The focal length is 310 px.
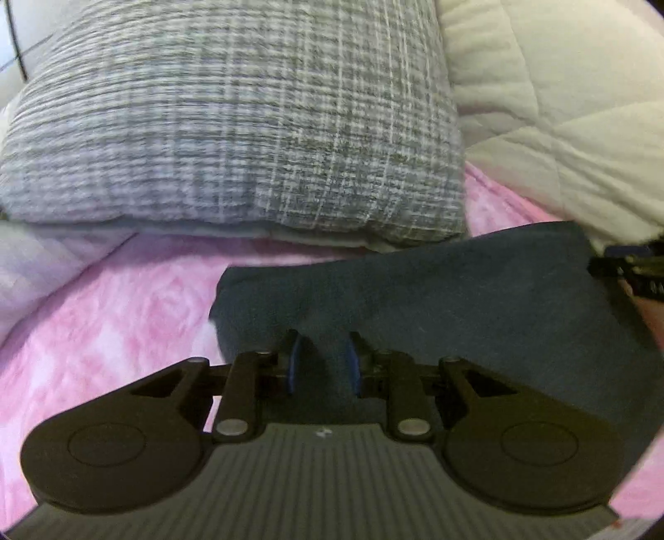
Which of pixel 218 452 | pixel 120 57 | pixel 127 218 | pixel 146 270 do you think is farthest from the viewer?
pixel 146 270

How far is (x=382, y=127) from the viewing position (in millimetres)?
177

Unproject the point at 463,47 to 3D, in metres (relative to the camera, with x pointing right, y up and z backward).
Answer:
(0.134, 0.230, -0.229)

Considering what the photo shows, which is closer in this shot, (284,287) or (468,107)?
(284,287)

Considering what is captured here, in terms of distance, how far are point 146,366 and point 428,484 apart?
0.709ft

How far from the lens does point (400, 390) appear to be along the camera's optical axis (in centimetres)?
7.9

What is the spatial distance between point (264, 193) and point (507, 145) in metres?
0.25

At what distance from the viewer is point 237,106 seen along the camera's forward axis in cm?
15.3

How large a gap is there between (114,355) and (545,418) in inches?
10.46

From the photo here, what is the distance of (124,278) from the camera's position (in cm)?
23.1

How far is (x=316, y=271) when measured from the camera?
0.610 feet

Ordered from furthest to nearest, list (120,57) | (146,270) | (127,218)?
(146,270) > (127,218) > (120,57)

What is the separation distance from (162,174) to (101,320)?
0.15 metres

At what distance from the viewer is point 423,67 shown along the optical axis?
0.597 feet

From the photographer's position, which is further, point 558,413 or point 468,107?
point 468,107

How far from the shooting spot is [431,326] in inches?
6.78

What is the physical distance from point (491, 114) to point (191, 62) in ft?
0.89

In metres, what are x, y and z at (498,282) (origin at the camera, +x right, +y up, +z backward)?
(0.112, -0.005, -0.186)

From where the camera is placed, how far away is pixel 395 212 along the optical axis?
19.9 centimetres

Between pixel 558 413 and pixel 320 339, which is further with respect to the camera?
pixel 320 339

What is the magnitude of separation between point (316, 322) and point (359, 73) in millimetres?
157

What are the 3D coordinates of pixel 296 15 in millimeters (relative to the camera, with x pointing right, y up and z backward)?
(-23, 169, -148)

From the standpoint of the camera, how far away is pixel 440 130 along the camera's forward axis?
0.632 ft
